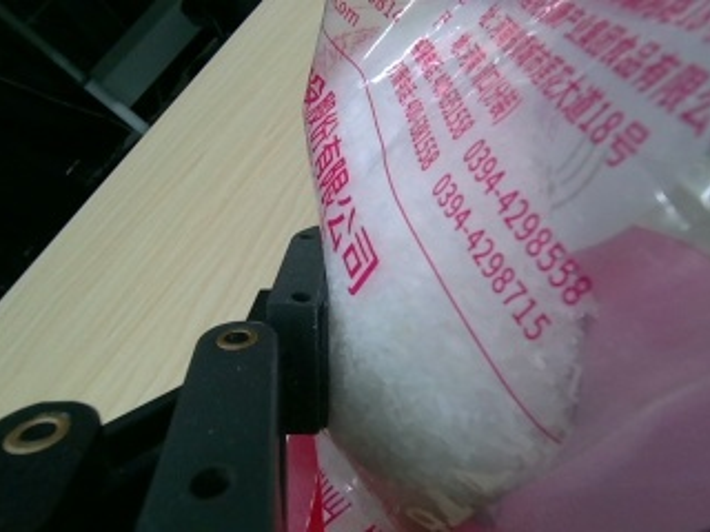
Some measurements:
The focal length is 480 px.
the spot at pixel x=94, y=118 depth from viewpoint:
60.4 inches
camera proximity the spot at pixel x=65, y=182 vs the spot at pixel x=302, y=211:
the spot at pixel x=302, y=211
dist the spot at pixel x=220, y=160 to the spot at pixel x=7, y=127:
56.1 inches
